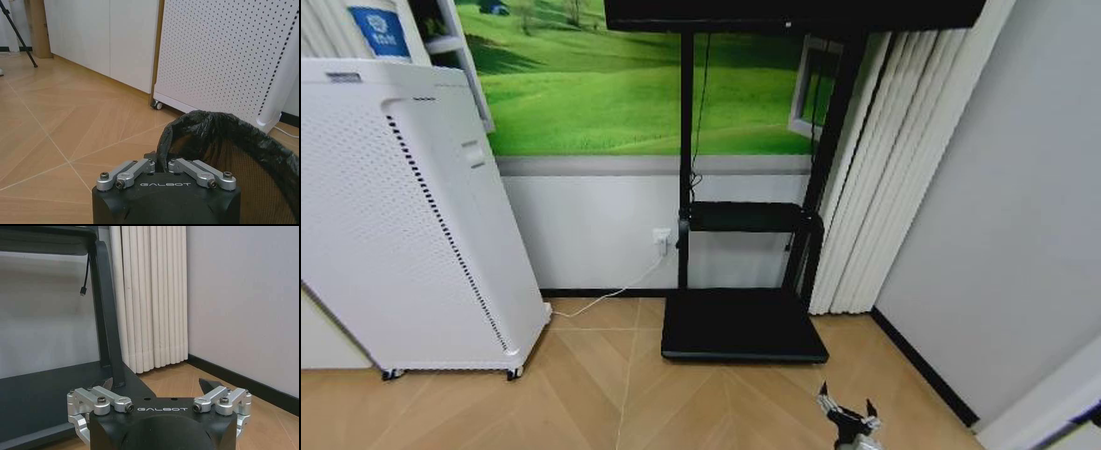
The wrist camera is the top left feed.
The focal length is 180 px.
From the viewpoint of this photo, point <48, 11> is 1.803 m away.
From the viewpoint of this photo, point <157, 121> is 0.900 m away.
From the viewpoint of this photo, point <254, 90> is 0.636 m away.
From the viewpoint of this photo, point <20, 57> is 1.999 m away.
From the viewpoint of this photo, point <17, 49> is 2.303 m away.
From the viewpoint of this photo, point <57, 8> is 1.615 m away.
